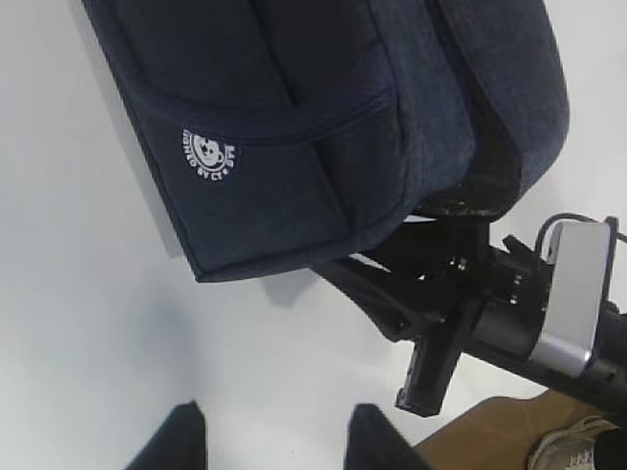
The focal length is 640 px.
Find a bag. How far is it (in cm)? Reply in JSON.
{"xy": [305, 118], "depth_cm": 25.8}
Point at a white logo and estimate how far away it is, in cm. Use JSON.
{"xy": [211, 159], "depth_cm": 31.8}
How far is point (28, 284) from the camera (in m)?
0.357
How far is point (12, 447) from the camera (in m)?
0.354
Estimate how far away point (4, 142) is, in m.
0.351
